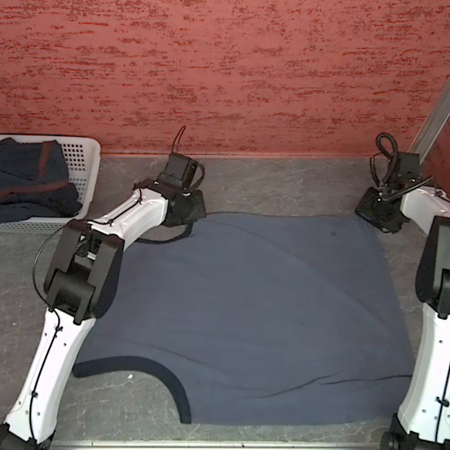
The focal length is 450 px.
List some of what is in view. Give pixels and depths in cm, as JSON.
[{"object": "dark navy maroon-trimmed tank top", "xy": [7, 179], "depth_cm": 107.0}]
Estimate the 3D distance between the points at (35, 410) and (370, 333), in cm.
67.1
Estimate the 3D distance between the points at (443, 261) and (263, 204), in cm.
54.7
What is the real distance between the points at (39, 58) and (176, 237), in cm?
52.2
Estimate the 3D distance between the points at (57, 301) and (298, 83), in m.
0.763
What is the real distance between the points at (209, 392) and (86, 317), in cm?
33.1
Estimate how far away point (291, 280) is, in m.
1.014
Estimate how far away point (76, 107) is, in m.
1.143
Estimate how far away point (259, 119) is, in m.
1.170
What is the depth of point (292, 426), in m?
0.813
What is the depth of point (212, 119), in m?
1.168
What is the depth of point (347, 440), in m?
0.796
